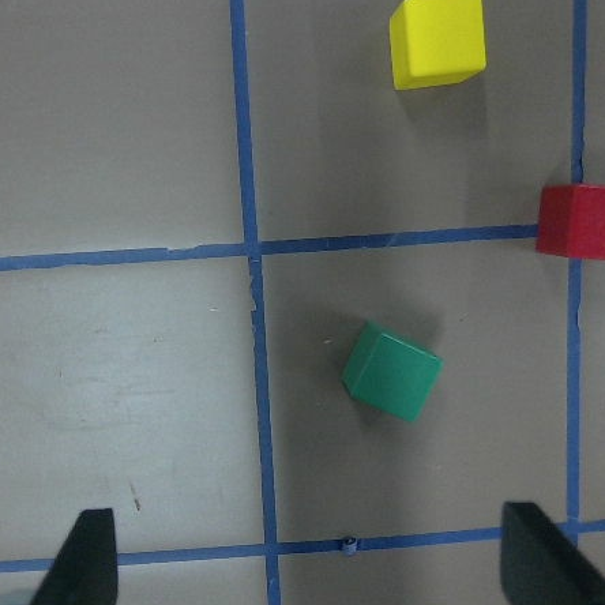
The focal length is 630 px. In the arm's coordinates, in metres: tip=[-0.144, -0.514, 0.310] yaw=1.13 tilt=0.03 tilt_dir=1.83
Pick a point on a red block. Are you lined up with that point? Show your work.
Red block: pixel (587, 221)
Where the gripper would land: (263, 331)
Gap right in the picture ~ 0.212 m
Gap up in the picture ~ 0.077 m
Picture right, in the arm's axes = (cos(yaw), sin(yaw)) = (cos(1.13), sin(1.13)) = (0.427, 0.904)
Picture up, in the arm's axes = (-sin(yaw), cos(yaw)) = (-0.904, 0.427)
Move = gap right * picture right + gap up * picture up = 0.212 * (0.427, 0.904) + 0.077 * (-0.904, 0.427) = (0.021, 0.225) m
Target = tip + move = (-0.144, -0.514) + (0.021, 0.225) = (-0.123, -0.289) m
Distance to move = sqrt(0.021**2 + 0.225**2) = 0.226 m
Lined up (within 0.02 m)? 0.226 >= 0.02, so no
